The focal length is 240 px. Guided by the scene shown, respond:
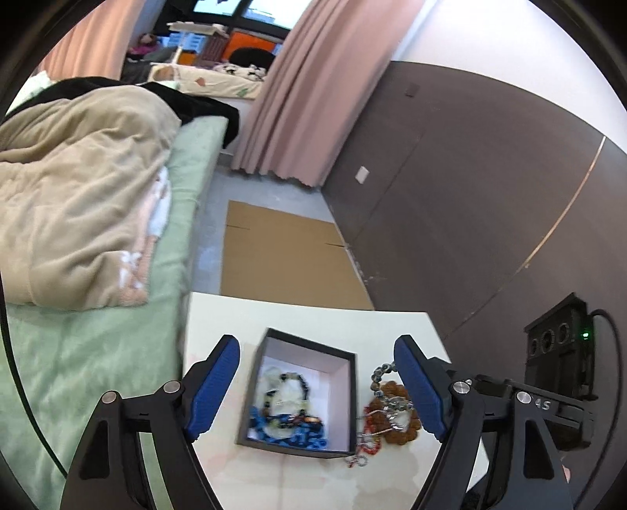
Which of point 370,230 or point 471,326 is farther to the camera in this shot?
point 370,230

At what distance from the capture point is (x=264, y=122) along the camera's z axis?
1228mm

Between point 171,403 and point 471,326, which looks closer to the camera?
point 171,403

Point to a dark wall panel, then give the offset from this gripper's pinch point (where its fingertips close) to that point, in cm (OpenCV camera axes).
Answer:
(470,196), offset (55.9, -31.0, 58.2)

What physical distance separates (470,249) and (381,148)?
80.7 centimetres

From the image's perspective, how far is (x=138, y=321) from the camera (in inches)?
8.81

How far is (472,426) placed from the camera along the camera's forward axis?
0.05 m

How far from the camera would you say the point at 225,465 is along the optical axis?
0.16 meters

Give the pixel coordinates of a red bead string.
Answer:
(370, 428)

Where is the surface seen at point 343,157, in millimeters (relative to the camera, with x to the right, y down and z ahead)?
(198, -804, 1549)

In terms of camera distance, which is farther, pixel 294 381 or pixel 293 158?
pixel 293 158

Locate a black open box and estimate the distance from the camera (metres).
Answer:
[348,396], 0.228 metres

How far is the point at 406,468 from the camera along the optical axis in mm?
222

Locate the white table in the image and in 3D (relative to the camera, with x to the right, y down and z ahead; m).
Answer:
(313, 318), at (-0.003, 0.066, 0.348)

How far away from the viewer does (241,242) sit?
1.06 m

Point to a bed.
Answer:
(98, 353)

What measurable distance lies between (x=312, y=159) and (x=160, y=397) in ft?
5.53

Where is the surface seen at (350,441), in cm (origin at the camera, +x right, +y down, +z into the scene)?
(3.3, 16.3, 19.0)

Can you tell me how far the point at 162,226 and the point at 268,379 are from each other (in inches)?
11.51

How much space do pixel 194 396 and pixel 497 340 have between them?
799 mm

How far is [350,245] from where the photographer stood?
1.37 meters

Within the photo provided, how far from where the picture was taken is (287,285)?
100.0cm

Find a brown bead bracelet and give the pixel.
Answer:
[395,432]
